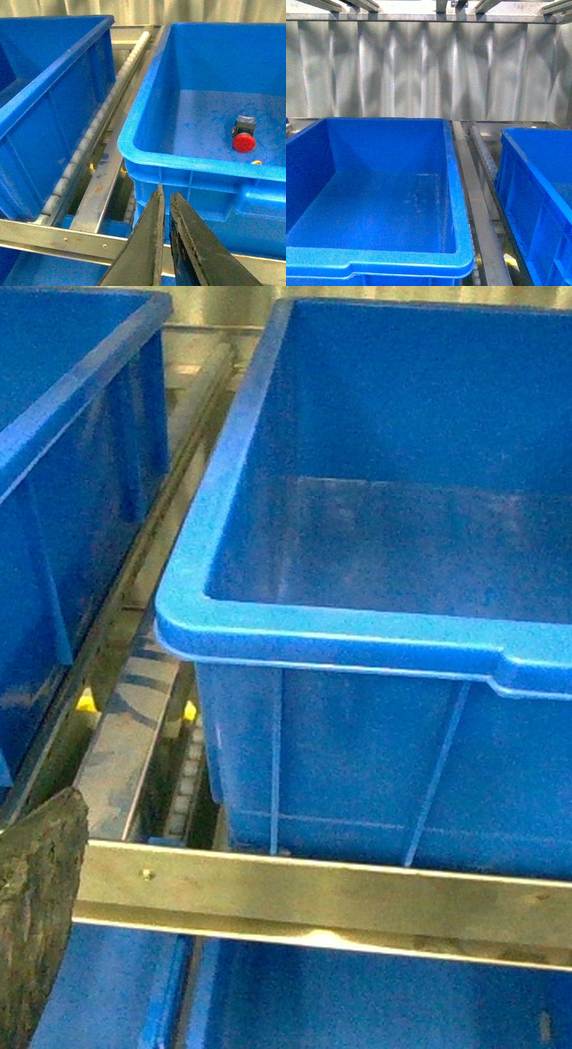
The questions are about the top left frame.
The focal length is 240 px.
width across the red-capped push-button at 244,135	3.9 centimeters.
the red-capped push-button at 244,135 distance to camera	43.3 centimeters.
